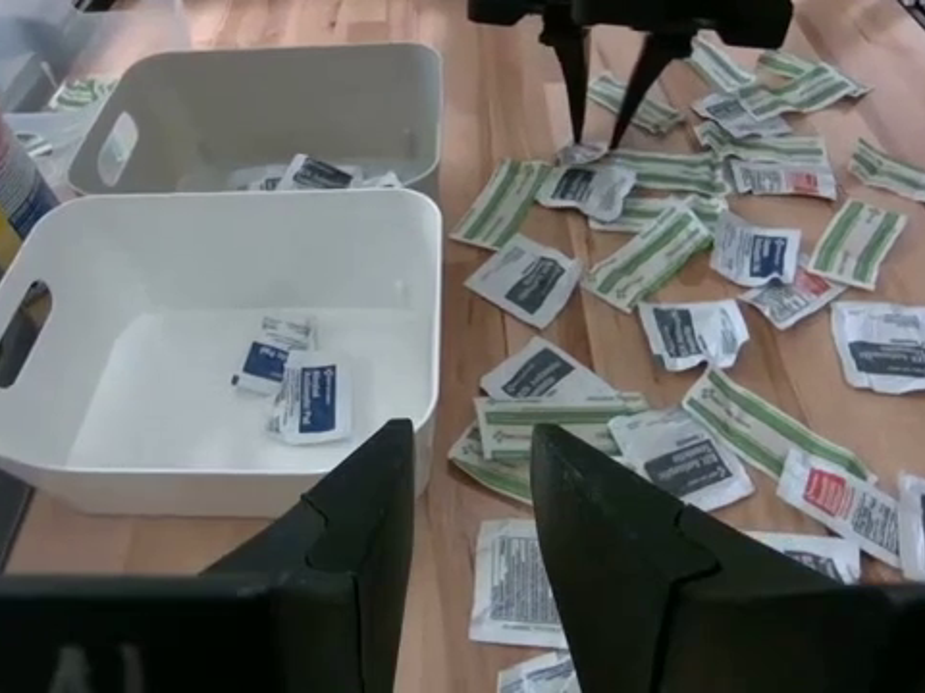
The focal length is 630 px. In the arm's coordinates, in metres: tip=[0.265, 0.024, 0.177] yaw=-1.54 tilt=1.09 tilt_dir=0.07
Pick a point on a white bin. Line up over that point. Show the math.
White bin: at (124, 426)
Spot straight below the gripper: below the image
Gap right in the image: about -0.176 m
Gap up in the image: about 0.125 m
Image right, in the arm's axes = (cos(yaw), sin(yaw)) = (cos(-1.54), sin(-1.54)) = (0.031, -1.000)
Image up, in the arm's axes = (-sin(yaw), cos(yaw)) = (1.000, 0.031)
Move = gap right * image right + gap up * image up = -0.176 * (0.031, -1.000) + 0.125 * (1.000, 0.031) = (0.120, 0.180) m
New position = tip + move = (0.265, 0.024) + (0.120, 0.180) = (0.385, 0.204) m
Length of the move = sqrt(0.120^2 + 0.180^2) = 0.216 m
Lined up before the move (within 0.02 m)? 0.216 >= 0.02, so no
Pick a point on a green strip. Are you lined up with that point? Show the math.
Green strip: at (831, 243)
Spot straight below the gripper: below the image
Gap right in the image: about 0.218 m
Gap up in the image: about 0.234 m
Image right, in the arm's axes = (cos(yaw), sin(yaw)) = (cos(-1.54), sin(-1.54)) = (0.031, -1.000)
Image up, in the arm's axes = (-sin(yaw), cos(yaw)) = (1.000, 0.031)
Move = gap right * image right + gap up * image up = 0.218 * (0.031, -1.000) + 0.234 * (1.000, 0.031) = (0.241, -0.211) m
New position = tip + move = (0.265, 0.024) + (0.241, -0.211) = (0.506, -0.187) m
Length of the move = sqrt(0.241^2 + (-0.211)^2) = 0.320 m
Lined up (within 0.02 m)? 0.320 >= 0.02, so no
